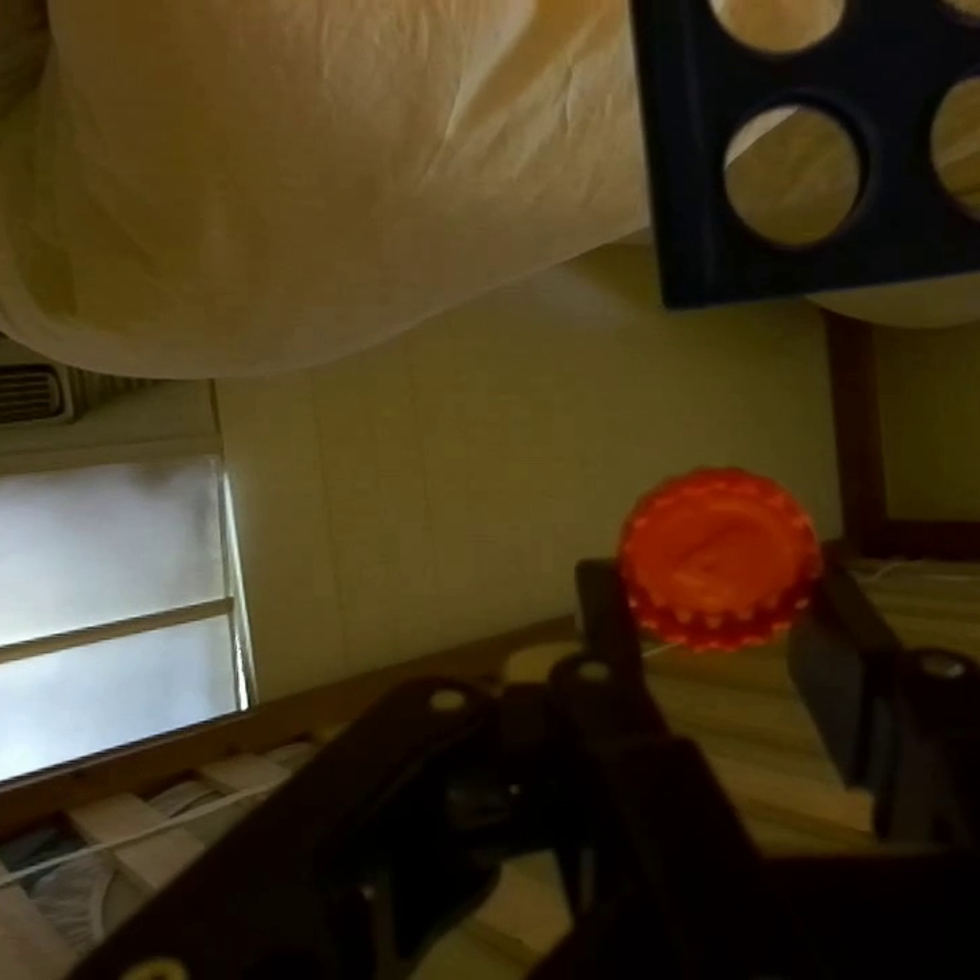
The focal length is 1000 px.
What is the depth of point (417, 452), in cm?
152.2
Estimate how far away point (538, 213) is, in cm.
51.8
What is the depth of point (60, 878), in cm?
95.2
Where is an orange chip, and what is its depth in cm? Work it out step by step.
Pixel: (720, 557)
Edges: (618, 564), (820, 554)
Span in the image = √((820 - 618)² + (564 - 554)²) = 202 px
Physical span ≈ 3.3 cm
Distance from the camera = focal length · physical span / span in the image = 1000 · 3.3 / 202 = 16.3 cm
